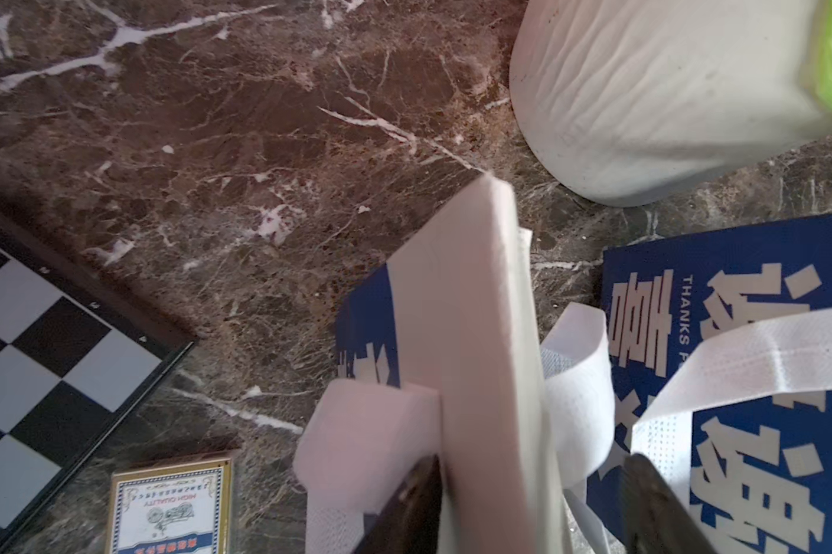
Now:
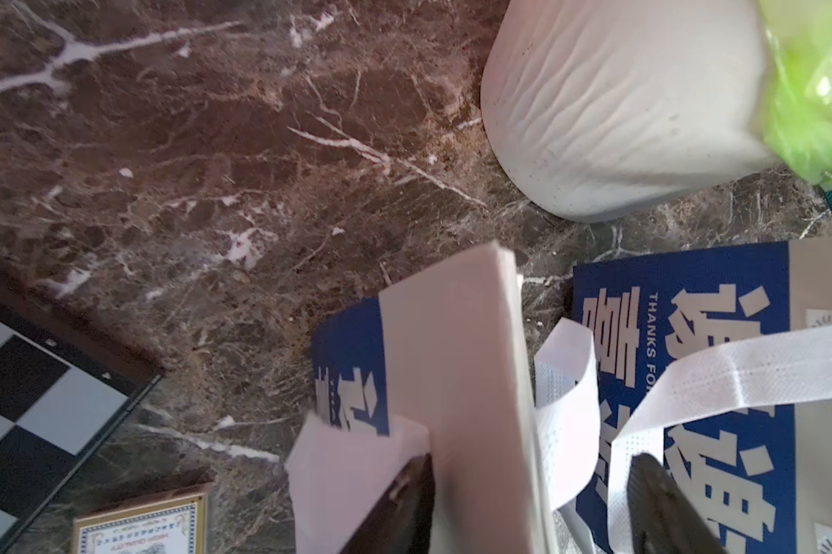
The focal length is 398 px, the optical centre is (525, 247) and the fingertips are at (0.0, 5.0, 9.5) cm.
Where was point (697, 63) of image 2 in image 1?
[737, 9]
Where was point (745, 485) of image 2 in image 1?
[789, 488]
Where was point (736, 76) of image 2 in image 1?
[782, 20]
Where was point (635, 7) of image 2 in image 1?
out of view
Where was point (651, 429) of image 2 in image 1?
[676, 414]
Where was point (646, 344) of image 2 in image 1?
[679, 331]
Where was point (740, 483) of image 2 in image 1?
[782, 485]
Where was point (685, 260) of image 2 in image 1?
[724, 238]
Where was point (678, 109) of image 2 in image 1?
[716, 65]
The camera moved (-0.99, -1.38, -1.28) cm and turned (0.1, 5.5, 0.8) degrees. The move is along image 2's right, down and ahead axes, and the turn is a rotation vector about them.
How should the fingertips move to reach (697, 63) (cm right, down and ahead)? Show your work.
Match in image 1: (737, 9)
Lens distortion: small
Corrected for the turn = (737, 9) rotated by (-0.1, -5.5, -0.8) degrees = (687, 18)
Disparity in y = 18 - 63 = -45 px
Pixels from centre = 18 - 247 = -229 px
Depth = (focal length · move down - pixels from centre · move ahead) / disparity = (398 · (-1.38) - (-229) · (-1.28)) / (-45) = (-549.24 - 293.12) / (-45) = -842.36 / (-45) = 18.7 cm
Right of the camera ≈ 8.1 cm
Down from the camera ≈ -8.1 cm
From the fingertips = (right, down, depth) - fingertips = (8.1, -8.1, 18.7) - (0.0, 5.0, 9.5) = (8.1, -13.1, 9.2) cm
Between the fingers? no
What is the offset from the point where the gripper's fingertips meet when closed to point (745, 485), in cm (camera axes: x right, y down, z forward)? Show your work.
Match in image 1: (789, 488)
Lens distortion: small, but non-square pixels can throw off triangulation
Depth by eye ≈ 21.3 cm
Right of the camera ≈ 11.8 cm
Down from the camera ≈ 12.0 cm
From the fingertips = (right, down, depth) - fingertips = (11.8, 12.0, 21.3) - (0.0, 5.0, 9.5) = (11.8, 7.0, 11.8) cm
Between the fingers? no
